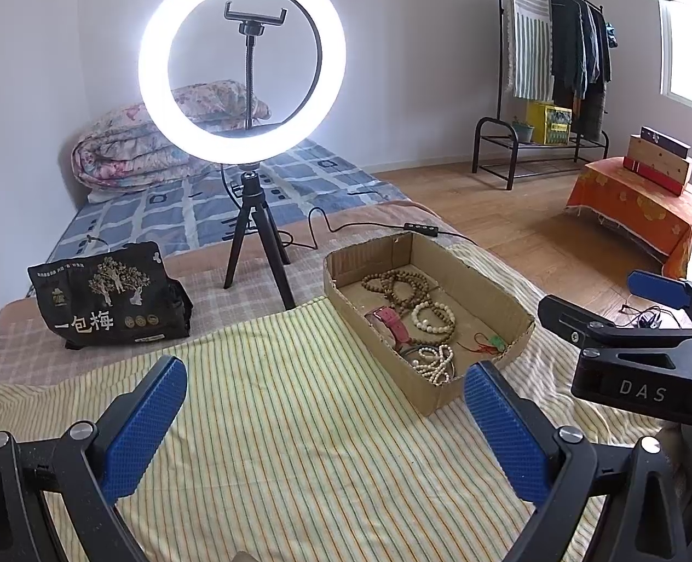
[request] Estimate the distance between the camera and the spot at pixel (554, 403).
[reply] 32.1 cm
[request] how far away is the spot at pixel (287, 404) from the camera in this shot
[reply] 35.2 cm
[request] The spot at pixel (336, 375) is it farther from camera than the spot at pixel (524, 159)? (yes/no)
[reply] No
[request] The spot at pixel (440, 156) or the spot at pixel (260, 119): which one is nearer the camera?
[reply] The spot at pixel (260, 119)
